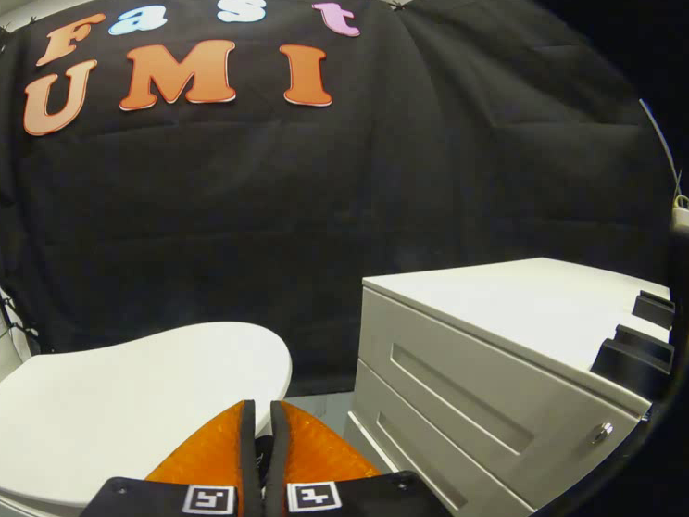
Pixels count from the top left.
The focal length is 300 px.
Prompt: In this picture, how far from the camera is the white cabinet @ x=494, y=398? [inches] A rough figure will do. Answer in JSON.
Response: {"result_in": 8}

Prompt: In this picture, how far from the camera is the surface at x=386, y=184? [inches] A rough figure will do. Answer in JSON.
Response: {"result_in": 40}

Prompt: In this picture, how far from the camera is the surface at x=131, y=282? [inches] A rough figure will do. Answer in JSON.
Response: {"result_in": 33}

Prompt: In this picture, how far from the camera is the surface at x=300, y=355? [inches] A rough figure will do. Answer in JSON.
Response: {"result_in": 44}

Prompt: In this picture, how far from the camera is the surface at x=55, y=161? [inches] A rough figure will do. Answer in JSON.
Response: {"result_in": 24}

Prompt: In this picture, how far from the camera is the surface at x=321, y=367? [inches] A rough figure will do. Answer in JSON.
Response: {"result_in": 46}

